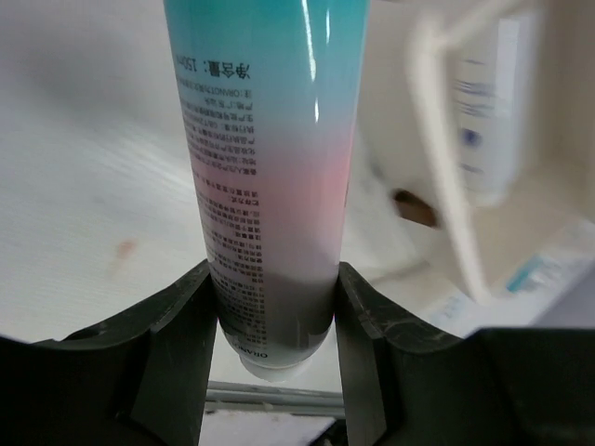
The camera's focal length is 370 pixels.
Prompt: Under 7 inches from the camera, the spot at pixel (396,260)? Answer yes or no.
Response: No.

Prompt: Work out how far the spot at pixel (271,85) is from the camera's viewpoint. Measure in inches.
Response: 2.8 inches.

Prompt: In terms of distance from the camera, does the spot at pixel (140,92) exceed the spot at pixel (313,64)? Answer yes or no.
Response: Yes.

